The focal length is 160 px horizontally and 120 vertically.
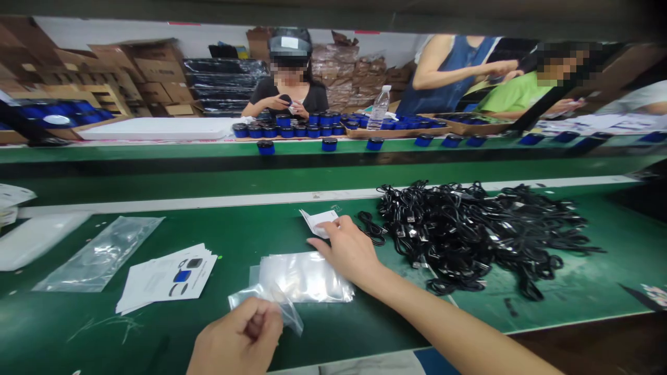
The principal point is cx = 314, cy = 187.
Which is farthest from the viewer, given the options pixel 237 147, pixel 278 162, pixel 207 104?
pixel 207 104

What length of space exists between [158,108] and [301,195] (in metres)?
3.998

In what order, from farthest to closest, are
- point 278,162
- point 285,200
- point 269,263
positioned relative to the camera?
point 278,162, point 285,200, point 269,263

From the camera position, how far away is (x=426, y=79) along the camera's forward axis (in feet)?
2.574

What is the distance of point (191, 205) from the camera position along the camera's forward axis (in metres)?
0.377

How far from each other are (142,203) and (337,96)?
326.6cm

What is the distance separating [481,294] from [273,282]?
0.309m

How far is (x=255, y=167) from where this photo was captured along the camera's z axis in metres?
0.775

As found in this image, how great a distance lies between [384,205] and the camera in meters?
0.362

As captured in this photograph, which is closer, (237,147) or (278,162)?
(237,147)

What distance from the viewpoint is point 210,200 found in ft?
1.288

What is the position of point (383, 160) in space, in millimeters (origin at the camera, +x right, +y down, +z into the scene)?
(451, -234, 1074)

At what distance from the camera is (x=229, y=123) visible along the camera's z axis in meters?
0.762

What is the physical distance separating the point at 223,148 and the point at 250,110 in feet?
1.330

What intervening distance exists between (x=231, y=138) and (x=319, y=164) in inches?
17.70

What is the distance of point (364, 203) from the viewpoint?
397 mm

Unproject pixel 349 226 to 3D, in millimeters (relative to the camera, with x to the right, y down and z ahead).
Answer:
(55, 82, 257)

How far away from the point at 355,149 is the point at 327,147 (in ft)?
0.433

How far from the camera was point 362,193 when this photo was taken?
42.6cm

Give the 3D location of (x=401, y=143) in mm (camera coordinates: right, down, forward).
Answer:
(392, -263, 740)

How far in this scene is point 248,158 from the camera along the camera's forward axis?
675mm

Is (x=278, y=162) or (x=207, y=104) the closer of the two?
(x=278, y=162)

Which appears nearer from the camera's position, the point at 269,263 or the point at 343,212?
the point at 269,263
